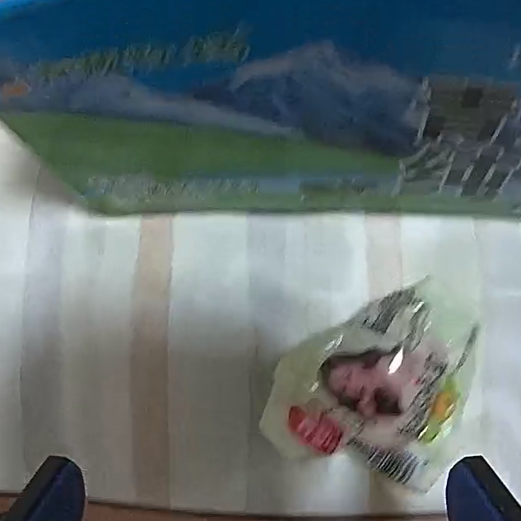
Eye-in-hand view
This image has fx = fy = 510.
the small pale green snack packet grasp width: 5.9 centimeters
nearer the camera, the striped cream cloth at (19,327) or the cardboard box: the cardboard box
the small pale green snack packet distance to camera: 15.1 centimeters
